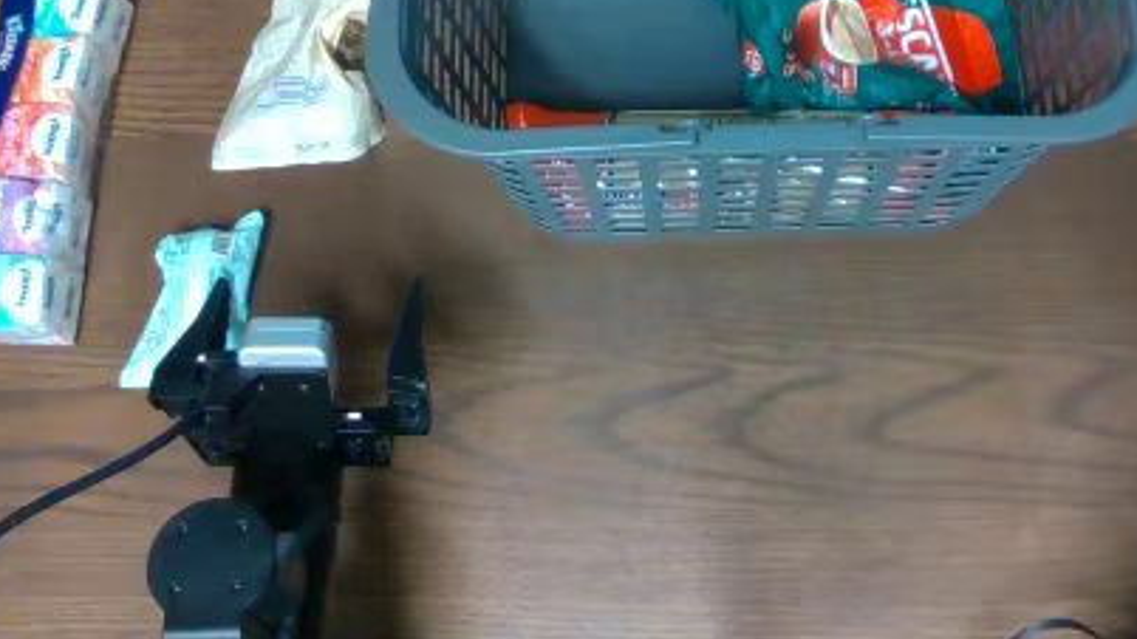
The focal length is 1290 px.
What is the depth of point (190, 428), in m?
0.673
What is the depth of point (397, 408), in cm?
71.4
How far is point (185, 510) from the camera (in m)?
0.591
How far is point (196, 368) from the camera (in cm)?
69.4
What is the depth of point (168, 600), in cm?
57.2
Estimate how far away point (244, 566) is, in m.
0.580
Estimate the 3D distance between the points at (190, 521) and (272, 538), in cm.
3.9
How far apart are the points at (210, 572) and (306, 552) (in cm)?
8.5
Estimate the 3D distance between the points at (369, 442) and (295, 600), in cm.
10.2
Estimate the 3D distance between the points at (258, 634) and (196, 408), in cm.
13.6
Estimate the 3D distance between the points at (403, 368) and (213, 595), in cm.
16.5
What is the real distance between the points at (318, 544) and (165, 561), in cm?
10.1
